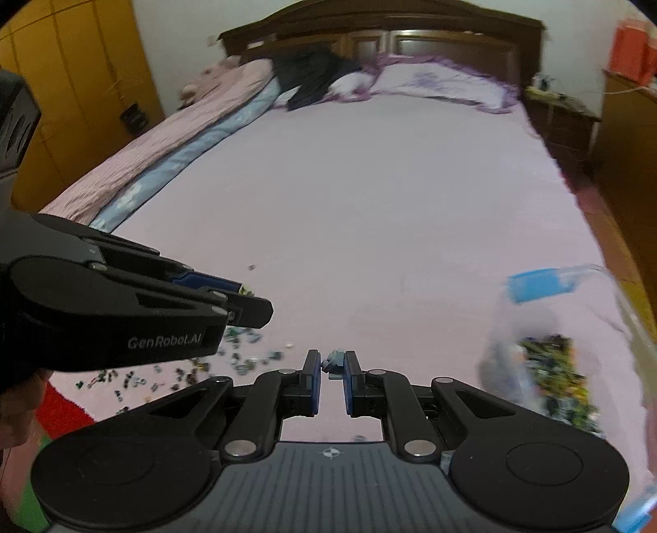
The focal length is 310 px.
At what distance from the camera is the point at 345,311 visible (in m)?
0.44

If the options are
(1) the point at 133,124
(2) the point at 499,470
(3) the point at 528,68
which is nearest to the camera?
(2) the point at 499,470

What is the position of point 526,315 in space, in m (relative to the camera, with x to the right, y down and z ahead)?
(0.273, 0.041, 0.367)

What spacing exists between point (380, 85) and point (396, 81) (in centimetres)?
8.8

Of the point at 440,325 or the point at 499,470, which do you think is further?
the point at 440,325

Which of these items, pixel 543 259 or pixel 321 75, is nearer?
pixel 543 259

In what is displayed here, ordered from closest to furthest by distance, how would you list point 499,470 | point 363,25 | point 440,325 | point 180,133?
point 499,470 → point 440,325 → point 180,133 → point 363,25

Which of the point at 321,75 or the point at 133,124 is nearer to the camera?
the point at 321,75

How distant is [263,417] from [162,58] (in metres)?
2.95

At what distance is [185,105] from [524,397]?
2.31 metres

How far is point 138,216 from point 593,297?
3.739 feet

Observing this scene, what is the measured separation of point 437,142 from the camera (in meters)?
0.82

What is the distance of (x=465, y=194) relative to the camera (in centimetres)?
61.3

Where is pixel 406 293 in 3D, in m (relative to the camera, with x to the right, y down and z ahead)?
(0.111, 0.011, 0.450)

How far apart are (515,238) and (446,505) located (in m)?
0.59

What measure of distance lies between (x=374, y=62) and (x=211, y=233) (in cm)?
144.1

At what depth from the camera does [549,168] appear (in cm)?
69.1

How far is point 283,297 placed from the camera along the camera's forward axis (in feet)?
1.54

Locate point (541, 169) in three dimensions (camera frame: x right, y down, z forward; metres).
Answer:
(0.604, -0.335, 0.683)

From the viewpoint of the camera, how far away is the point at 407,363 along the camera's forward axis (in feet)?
1.23

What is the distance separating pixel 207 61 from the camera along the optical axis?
5.667 feet

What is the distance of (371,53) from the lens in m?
1.37

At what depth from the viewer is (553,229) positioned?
20.21 inches
